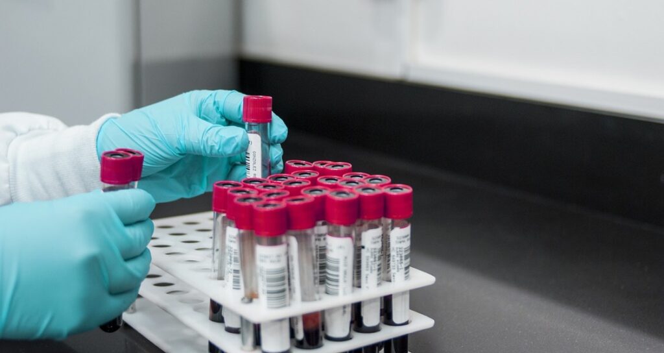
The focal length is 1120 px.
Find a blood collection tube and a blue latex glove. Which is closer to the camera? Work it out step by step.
Blood collection tube: pixel (112, 183), depth ≈ 61.3 cm
Blue latex glove: pixel (189, 142), depth ≈ 70.3 cm
Comparison: 61.3 < 70.3
Closer: blood collection tube
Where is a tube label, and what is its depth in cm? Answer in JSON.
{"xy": [370, 274], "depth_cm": 59.3}
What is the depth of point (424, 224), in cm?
88.1
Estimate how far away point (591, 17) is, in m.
0.881
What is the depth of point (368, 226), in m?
0.597
